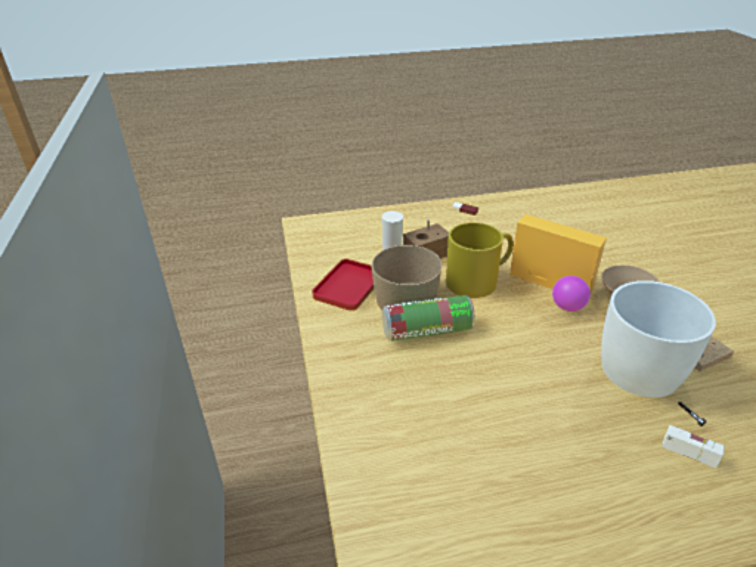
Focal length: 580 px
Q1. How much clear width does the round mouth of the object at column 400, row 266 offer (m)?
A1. 0.108 meters

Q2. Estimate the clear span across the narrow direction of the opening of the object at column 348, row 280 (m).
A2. 0.079 meters

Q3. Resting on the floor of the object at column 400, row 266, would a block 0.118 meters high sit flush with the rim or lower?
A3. No

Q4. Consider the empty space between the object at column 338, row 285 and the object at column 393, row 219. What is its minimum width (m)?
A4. 0.037 meters

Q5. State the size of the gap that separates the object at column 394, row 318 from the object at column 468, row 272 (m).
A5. 0.047 meters

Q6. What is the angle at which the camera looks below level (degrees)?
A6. 37 deg

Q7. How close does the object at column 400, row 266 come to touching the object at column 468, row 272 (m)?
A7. 0.023 meters

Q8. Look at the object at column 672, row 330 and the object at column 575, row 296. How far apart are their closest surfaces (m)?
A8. 0.068 meters

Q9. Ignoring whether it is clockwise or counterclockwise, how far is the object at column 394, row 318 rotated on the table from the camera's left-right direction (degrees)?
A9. 11 deg

